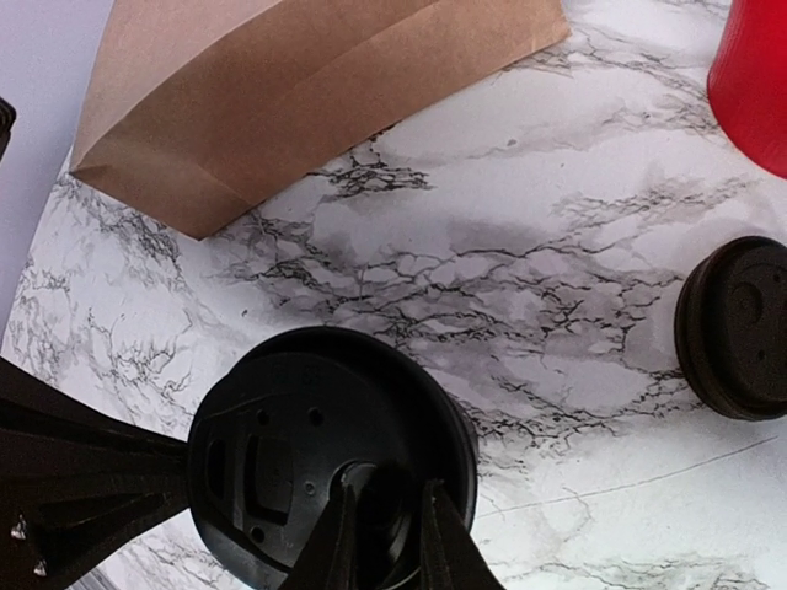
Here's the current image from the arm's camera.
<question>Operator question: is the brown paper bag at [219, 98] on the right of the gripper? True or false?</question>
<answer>False</answer>
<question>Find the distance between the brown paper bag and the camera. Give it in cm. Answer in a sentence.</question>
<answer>The brown paper bag sits 20.0cm from the camera.</answer>
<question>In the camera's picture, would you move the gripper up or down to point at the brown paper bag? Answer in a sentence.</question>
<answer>In the wrist camera image, pointing straight at the brown paper bag requires the gripper to move up.</answer>
